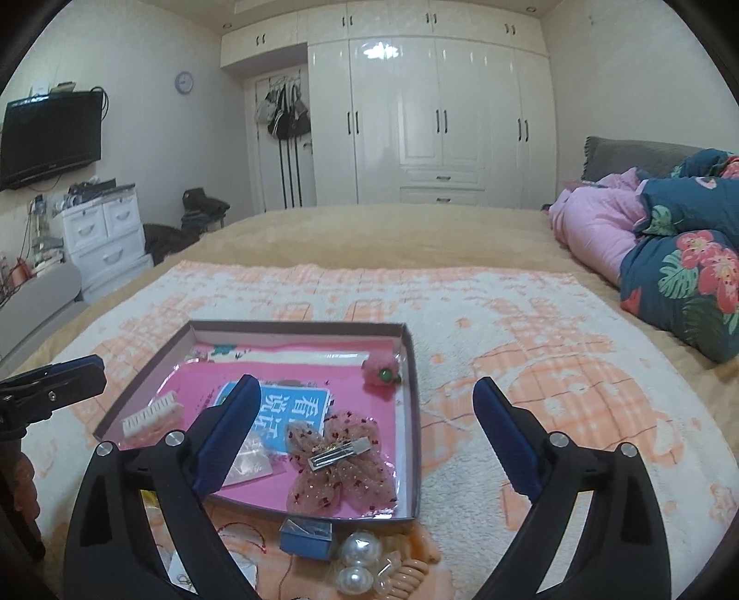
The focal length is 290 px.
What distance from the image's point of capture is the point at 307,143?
2754 mm

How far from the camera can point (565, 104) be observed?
1603 millimetres

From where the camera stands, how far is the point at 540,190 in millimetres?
2204

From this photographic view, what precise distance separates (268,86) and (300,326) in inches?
138.03

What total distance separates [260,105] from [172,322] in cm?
331.7

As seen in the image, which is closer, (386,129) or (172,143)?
(172,143)

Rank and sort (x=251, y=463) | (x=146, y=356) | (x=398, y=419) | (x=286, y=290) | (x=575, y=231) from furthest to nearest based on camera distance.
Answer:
(x=575, y=231) → (x=286, y=290) → (x=146, y=356) → (x=398, y=419) → (x=251, y=463)

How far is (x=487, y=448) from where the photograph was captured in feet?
0.663

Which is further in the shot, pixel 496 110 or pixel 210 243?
pixel 496 110

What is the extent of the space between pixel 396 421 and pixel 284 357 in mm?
160

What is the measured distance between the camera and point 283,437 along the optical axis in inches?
8.94

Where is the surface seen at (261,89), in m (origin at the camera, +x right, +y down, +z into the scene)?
(-1.251, -2.550, 2.477)

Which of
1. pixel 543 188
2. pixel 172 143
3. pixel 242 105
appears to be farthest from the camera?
pixel 242 105

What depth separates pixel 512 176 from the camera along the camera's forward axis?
2200 mm

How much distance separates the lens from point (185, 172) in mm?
1927

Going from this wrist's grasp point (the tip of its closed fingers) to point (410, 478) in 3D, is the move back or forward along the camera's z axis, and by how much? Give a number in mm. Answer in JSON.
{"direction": "forward", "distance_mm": 44}

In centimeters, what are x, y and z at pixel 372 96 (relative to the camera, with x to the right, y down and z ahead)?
(5.2, -186.2, 205.3)

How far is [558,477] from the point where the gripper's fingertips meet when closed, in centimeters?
9.3

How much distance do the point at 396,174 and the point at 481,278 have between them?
2.161m

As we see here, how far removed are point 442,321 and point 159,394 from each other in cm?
38.5

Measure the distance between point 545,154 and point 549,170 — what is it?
164 millimetres

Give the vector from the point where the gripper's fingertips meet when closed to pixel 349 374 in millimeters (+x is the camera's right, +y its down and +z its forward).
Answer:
(-20, 41, 175)

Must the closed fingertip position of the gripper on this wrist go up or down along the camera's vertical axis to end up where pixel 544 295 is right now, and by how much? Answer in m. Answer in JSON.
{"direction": "up", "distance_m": 0.053}

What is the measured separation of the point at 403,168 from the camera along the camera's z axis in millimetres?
2342

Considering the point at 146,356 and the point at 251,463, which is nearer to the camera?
the point at 251,463

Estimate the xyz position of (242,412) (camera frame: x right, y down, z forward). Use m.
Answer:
(-0.046, 0.040, 0.092)

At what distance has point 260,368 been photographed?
31.6 centimetres
